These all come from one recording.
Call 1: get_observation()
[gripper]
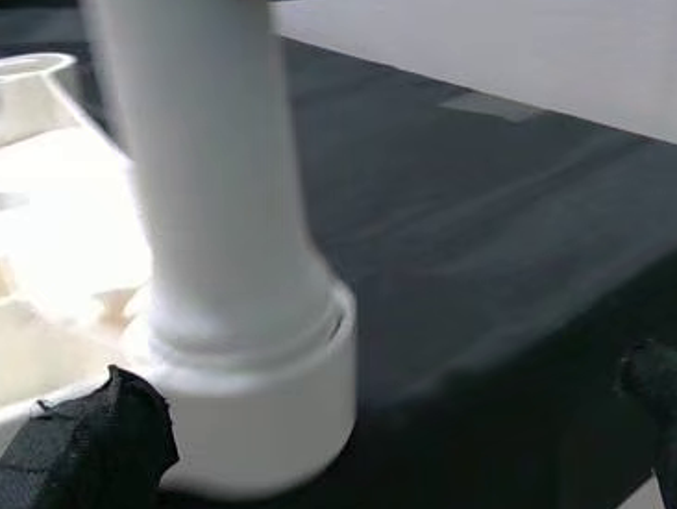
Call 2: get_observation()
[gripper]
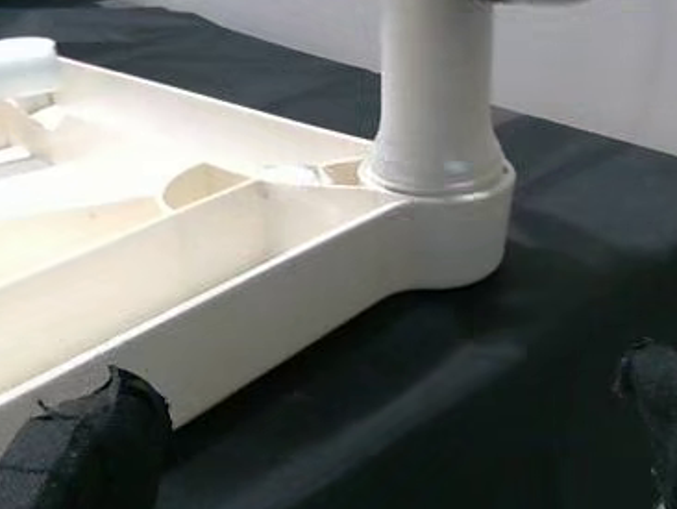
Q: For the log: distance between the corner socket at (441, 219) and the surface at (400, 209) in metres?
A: Roughly 0.017 m.
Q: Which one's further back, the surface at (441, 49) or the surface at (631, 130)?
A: The surface at (631, 130).
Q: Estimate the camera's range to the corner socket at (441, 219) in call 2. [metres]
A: Roughly 0.272 m.
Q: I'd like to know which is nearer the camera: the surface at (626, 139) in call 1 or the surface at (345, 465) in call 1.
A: The surface at (345, 465) in call 1.
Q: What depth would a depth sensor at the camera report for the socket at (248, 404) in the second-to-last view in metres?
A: Roughly 0.183 m.
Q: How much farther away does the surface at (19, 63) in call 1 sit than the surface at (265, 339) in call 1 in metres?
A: Roughly 0.238 m.
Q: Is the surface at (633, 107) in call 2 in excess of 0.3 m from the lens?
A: Yes.
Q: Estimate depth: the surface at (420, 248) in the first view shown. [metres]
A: Roughly 0.315 m.
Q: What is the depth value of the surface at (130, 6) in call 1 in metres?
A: Roughly 0.152 m.
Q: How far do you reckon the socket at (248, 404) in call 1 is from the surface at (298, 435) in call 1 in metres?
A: Roughly 0.019 m.
